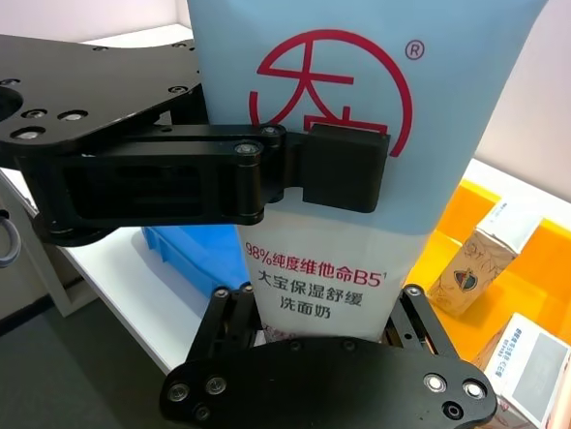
By my estimate, the spot at pixel [232, 417] is 10.3 cm from the camera.
Along the camera's viewing axis, the spot at pixel [476, 405] is 10.2 cm out.
Looking through the camera, the spot at pixel [470, 252] is about 28.8 cm away.
Between the spot at pixel [447, 298] and the spot at pixel [418, 352], the object deeper in the scene is the spot at pixel [447, 298].
Comparing the spot at pixel [140, 114] and the spot at pixel [378, 266], the smaller distance from the camera belongs to the spot at pixel [140, 114].
